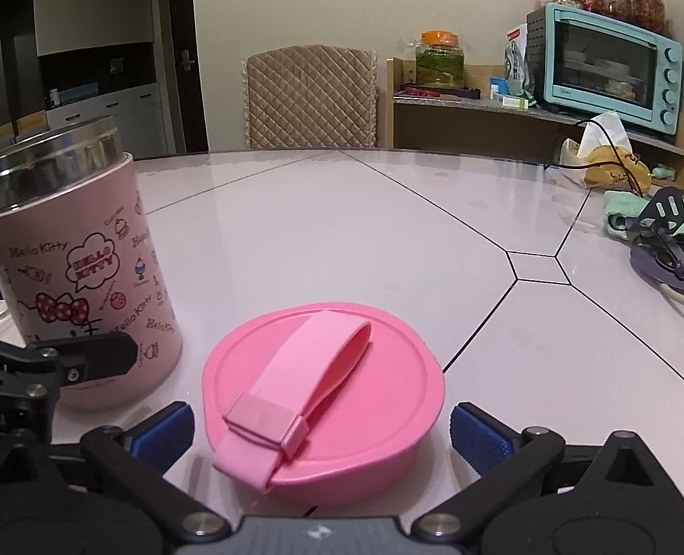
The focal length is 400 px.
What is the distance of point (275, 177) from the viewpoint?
19.66 inches

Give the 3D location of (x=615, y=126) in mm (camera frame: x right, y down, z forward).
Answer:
(408, -234, 472)

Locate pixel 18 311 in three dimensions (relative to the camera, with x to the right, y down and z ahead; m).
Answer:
(-0.141, 0.012, 0.135)

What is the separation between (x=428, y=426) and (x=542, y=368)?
0.341 feet

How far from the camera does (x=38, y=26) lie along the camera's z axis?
1.46m

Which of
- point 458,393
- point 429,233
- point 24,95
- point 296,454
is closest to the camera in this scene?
point 296,454

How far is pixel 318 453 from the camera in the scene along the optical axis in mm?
114

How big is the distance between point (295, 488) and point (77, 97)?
114.54 inches

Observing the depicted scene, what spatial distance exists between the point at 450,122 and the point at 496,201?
2.855ft

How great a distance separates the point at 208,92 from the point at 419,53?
2.606 feet

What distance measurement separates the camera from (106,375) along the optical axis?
143 millimetres

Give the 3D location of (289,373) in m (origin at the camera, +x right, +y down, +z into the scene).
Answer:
(-0.017, 0.031, 0.128)

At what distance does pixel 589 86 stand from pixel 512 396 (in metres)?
1.09

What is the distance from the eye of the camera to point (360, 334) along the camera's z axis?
0.15m

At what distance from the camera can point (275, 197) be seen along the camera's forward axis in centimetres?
42.8

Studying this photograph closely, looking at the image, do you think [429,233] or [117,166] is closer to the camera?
[117,166]

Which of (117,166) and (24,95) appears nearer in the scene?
(117,166)

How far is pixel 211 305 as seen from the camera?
248 millimetres

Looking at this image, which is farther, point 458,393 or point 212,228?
point 212,228

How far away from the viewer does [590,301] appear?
245 millimetres

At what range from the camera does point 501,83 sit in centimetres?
106.4

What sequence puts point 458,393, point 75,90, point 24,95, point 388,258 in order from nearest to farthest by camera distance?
point 458,393 < point 388,258 < point 24,95 < point 75,90

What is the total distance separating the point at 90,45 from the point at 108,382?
2.79 metres
